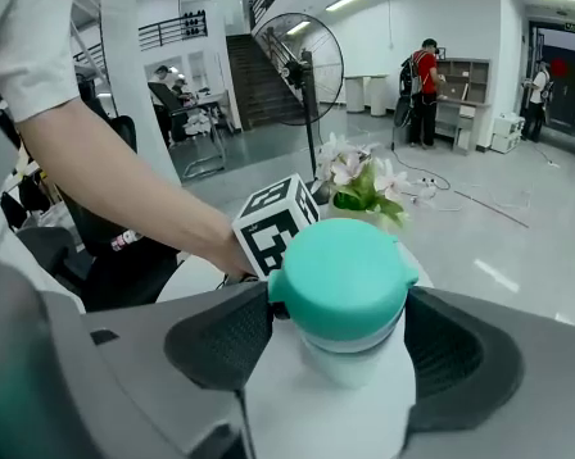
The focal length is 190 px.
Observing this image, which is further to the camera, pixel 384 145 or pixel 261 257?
pixel 384 145

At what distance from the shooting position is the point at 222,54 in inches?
105.39

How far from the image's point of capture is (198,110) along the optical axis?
168.1 cm

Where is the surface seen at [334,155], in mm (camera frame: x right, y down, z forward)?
(81, -132, 324)

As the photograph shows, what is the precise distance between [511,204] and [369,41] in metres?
3.896

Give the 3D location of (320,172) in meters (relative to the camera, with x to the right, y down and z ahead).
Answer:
(0.058, -0.105, 0.345)

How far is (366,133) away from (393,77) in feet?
5.809

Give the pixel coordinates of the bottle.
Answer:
(340, 292)

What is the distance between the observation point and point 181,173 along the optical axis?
212.0 cm

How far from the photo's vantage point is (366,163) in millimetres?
287

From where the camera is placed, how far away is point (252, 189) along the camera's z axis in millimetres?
2022

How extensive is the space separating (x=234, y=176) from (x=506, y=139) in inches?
142.10

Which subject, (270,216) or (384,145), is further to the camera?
(384,145)

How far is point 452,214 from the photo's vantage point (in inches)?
46.12

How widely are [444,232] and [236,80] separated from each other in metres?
3.980

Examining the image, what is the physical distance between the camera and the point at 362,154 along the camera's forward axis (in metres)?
0.302

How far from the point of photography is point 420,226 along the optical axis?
119.6 centimetres

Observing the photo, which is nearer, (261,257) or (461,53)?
(261,257)
